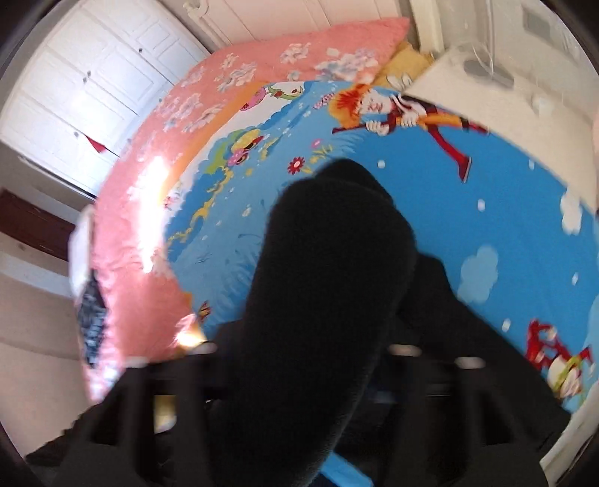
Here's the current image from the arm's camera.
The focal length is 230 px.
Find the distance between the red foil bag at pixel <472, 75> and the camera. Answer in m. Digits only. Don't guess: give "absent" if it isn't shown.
absent
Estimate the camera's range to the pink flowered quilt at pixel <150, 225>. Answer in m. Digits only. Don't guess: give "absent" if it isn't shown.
0.621
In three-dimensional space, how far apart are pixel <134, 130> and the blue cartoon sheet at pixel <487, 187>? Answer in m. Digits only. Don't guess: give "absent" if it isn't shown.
2.219
